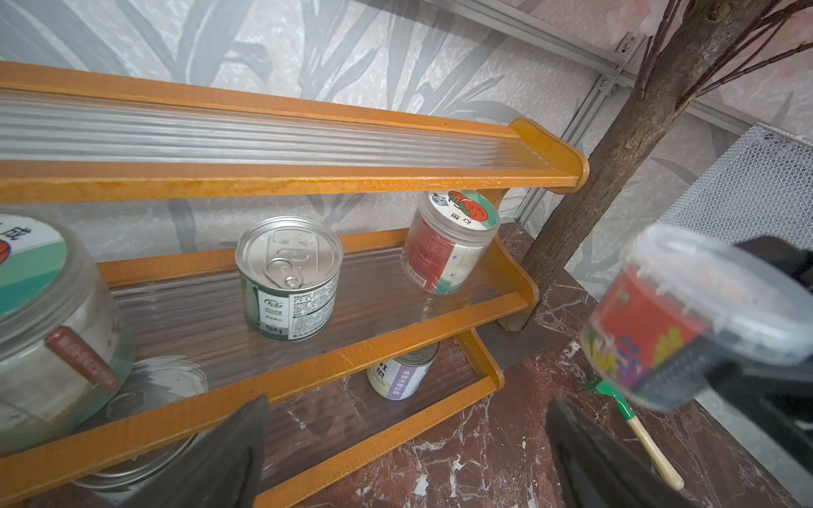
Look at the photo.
By how much, and which way, is the tin can at 289,255 off to the side of the gripper, in meters? Answer in JSON. Positive means right.

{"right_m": -0.087}

how far in front of the tool tip is the tin can at 289,255, along the approach
(in meters) Answer in JSON.

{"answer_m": 0.128}

